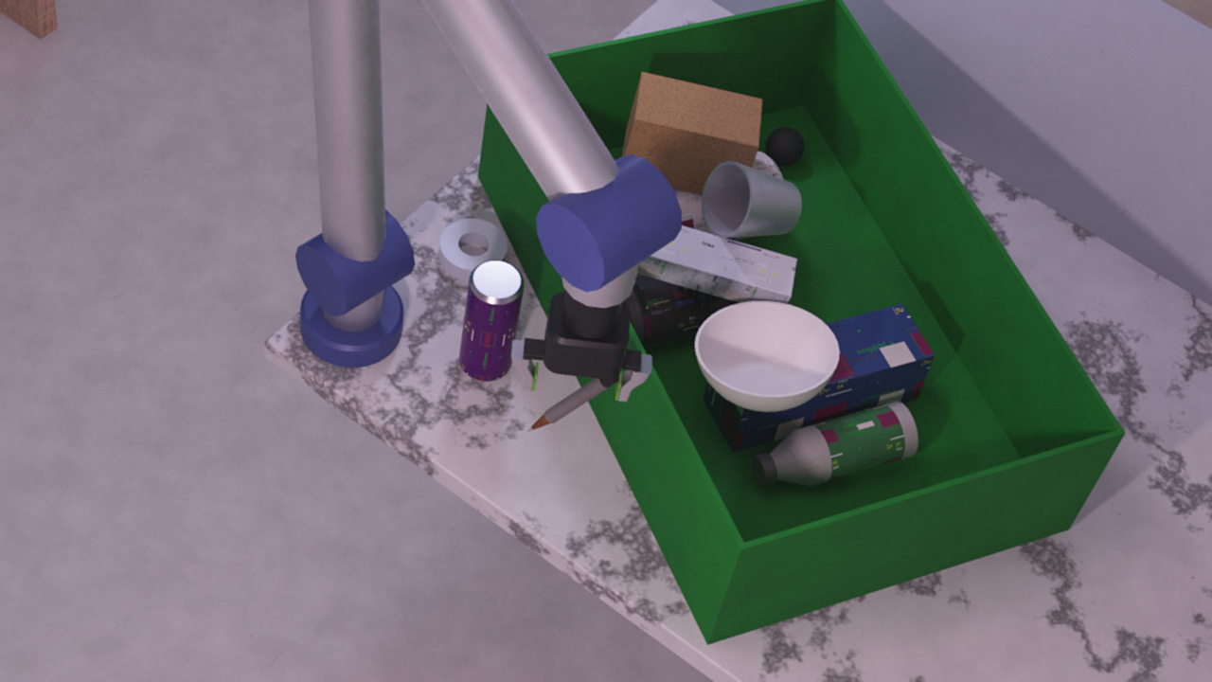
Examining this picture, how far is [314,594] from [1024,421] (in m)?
1.01

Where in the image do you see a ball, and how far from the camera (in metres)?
[785,146], 2.273 metres

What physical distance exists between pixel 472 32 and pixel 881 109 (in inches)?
28.31

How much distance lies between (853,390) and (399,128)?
129.2 cm

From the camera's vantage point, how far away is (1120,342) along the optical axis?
2221 millimetres

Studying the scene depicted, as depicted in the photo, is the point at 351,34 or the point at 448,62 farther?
the point at 448,62

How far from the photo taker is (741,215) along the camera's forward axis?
208.7cm

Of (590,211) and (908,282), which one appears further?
(908,282)

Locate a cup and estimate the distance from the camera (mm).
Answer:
[748, 203], 2093 mm

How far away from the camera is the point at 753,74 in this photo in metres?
2.28

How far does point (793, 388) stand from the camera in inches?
79.04

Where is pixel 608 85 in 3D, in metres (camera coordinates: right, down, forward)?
(0.002, -0.269, 2.198)

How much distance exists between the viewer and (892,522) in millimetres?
1879

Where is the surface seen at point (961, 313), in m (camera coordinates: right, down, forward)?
(0.367, -0.029, 2.148)

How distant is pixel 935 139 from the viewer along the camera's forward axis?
2.37m

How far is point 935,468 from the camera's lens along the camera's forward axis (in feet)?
6.84

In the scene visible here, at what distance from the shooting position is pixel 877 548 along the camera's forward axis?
6.276ft

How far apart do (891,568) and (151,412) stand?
47.99 inches

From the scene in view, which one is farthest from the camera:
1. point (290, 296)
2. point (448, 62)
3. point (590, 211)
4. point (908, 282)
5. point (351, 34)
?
point (448, 62)
